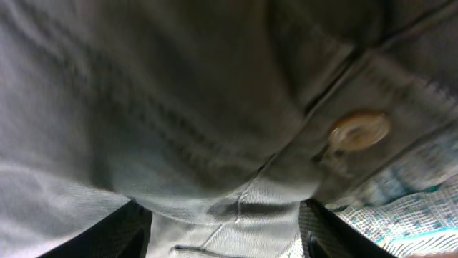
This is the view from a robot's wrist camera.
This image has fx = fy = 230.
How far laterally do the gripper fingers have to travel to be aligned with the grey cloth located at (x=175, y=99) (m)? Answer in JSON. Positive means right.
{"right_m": -0.017}
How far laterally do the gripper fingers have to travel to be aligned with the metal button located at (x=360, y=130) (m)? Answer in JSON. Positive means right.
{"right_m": 0.044}
